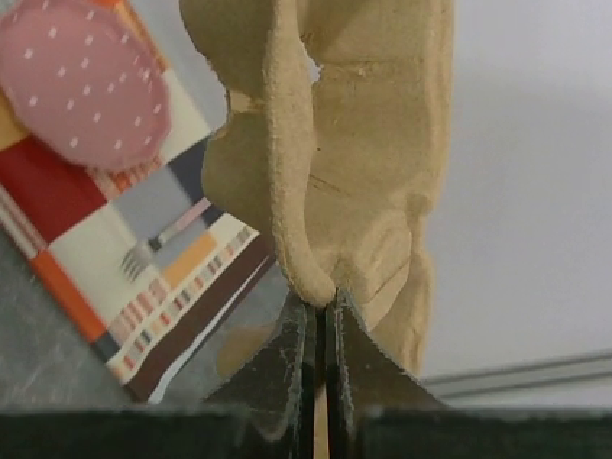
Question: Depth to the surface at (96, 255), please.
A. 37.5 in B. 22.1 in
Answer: B.

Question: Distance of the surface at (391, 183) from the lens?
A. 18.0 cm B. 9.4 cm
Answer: A.

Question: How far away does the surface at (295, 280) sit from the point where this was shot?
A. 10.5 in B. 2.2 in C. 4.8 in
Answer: C.

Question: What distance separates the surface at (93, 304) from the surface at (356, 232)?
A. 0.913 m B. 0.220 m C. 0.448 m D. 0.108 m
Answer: C.

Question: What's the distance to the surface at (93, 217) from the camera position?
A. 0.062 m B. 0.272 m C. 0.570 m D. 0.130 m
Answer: C.

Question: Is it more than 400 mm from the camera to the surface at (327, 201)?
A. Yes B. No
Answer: B.

